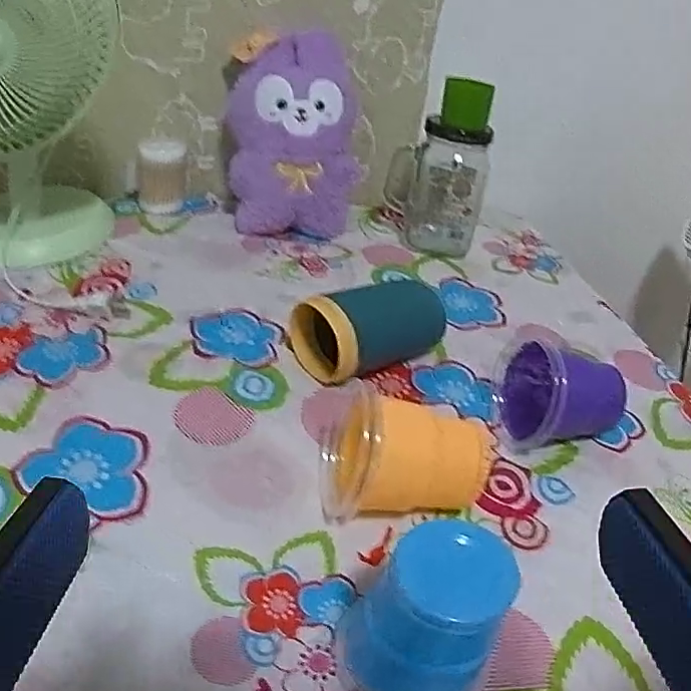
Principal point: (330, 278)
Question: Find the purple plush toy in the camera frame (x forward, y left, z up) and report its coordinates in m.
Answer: (0.608, 0.047, 0.207)

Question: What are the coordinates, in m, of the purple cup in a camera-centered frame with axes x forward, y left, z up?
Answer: (0.370, -0.136, -0.055)

